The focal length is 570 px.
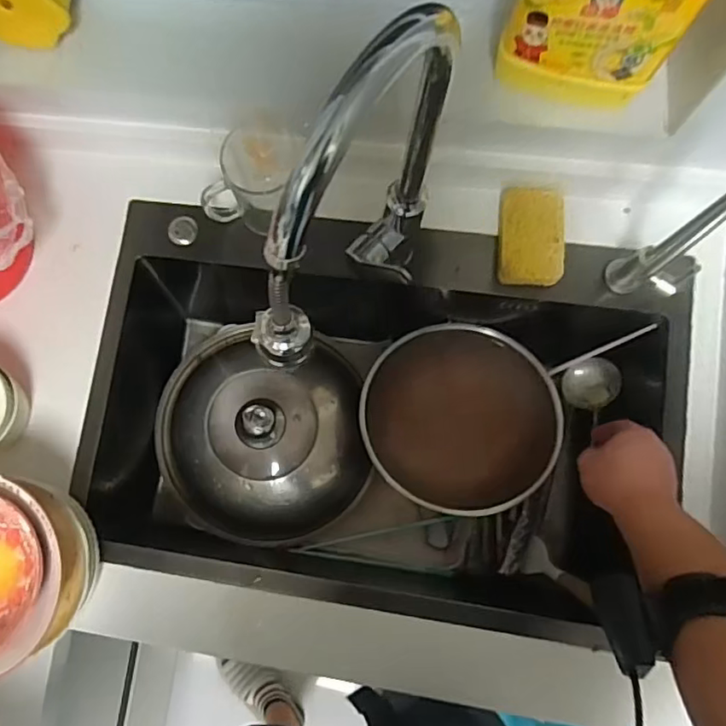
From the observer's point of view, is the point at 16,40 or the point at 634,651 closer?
the point at 634,651

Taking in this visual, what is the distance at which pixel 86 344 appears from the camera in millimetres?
671

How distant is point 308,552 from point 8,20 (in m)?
0.736

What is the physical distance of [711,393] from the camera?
69.1cm

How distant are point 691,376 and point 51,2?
808 mm

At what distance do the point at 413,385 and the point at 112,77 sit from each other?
0.582 metres

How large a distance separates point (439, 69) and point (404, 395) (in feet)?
1.788

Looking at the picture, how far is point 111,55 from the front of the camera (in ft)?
2.252

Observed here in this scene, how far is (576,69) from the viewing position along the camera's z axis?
62.0 centimetres

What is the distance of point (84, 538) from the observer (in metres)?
0.554

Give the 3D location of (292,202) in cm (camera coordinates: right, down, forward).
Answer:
(-4.4, -9.1, 34.0)

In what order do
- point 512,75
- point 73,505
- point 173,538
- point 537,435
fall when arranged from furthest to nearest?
point 537,435
point 173,538
point 512,75
point 73,505

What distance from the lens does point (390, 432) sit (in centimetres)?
90.1

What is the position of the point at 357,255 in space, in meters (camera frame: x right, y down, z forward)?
(-0.010, -0.109, 0.617)

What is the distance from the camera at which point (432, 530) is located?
31.74 inches

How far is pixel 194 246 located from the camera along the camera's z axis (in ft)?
2.359

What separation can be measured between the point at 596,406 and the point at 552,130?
1.142ft

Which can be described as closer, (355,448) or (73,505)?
(73,505)

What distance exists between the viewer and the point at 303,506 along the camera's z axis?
30.68 inches

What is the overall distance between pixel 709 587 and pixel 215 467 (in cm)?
54.7

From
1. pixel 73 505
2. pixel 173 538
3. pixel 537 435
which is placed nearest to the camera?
pixel 73 505

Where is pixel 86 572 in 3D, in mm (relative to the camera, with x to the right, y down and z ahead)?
(-293, 222, 547)
